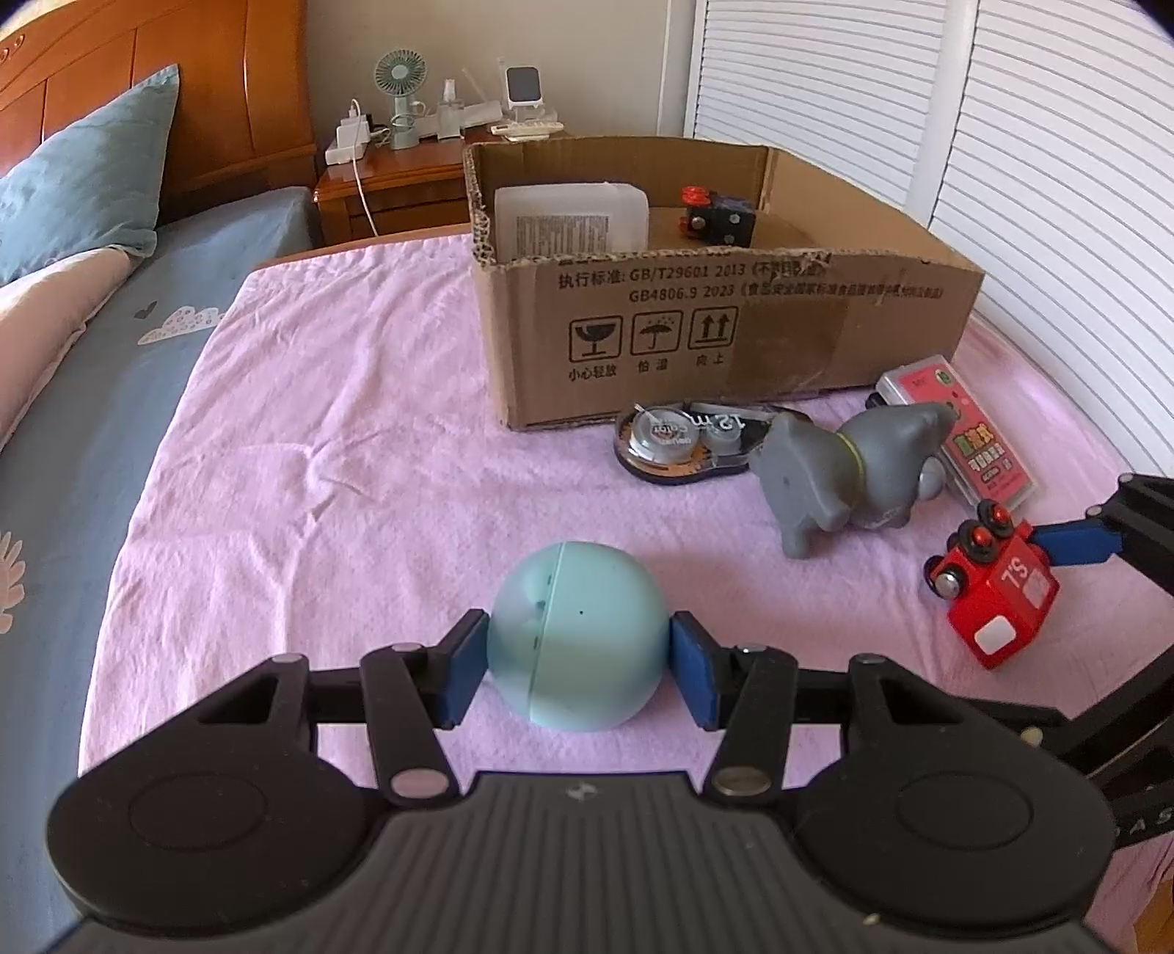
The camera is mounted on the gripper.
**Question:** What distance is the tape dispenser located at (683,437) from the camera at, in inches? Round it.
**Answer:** 8 inches

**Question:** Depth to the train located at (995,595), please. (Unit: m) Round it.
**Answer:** 0.14 meters

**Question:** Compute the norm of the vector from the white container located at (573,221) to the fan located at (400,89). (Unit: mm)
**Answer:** 847 millimeters

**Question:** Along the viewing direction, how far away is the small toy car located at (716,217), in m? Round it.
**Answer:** 0.32 meters

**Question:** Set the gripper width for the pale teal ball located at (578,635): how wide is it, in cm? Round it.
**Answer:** 5 centimeters

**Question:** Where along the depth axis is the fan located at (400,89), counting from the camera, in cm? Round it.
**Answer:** 76 centimeters

